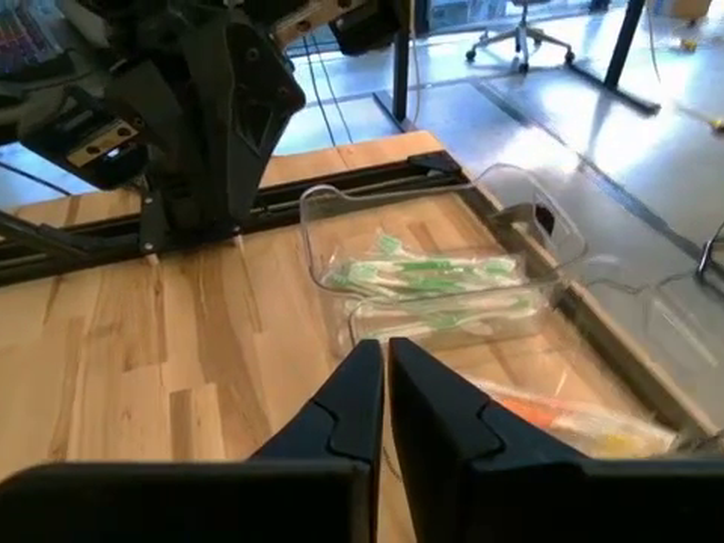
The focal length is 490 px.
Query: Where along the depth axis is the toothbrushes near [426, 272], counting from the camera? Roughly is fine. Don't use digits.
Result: Fifty-two centimetres.
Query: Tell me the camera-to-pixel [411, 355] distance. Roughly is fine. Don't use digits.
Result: Nine centimetres.
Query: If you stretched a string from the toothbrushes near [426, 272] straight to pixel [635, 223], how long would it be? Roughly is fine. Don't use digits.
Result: One hundred eighty-four centimetres.
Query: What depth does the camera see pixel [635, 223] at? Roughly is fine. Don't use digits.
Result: Two hundred two centimetres.
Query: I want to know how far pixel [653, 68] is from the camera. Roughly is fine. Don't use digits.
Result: Three hundred twenty-four centimetres.
